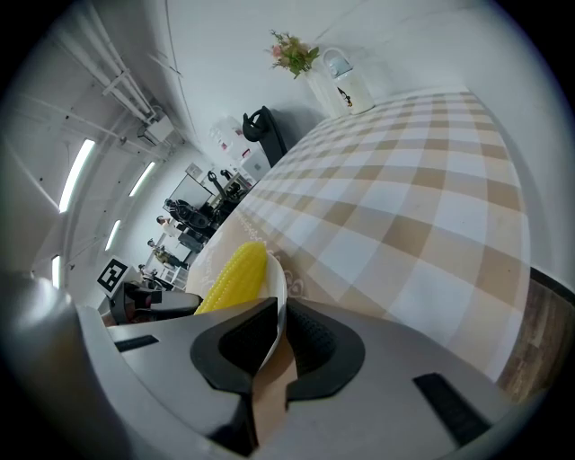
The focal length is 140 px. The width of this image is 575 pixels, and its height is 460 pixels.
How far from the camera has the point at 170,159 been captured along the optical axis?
3395 mm

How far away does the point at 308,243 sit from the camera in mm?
146

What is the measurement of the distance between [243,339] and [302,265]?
86mm

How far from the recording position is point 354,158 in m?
0.186

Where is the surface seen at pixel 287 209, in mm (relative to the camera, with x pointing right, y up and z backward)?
(7, 34, -223)

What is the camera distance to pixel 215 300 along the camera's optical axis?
0.115m

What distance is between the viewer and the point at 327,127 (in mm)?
419

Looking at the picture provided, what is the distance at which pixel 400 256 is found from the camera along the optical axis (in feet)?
0.250

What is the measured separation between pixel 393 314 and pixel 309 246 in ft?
0.316

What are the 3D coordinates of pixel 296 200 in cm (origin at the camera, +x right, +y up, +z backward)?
(2.1, 5.0, -22.2)

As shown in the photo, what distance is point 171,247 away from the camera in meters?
3.806

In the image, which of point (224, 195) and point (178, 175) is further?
point (178, 175)

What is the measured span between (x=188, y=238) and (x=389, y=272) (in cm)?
478.1

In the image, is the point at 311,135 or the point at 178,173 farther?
the point at 178,173

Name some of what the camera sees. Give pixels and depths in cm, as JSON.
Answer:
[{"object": "corn", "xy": [232, 274], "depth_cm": 12.8}]

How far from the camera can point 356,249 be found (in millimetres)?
104

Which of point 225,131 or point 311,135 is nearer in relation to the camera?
point 311,135

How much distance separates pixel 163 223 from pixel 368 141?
5224mm
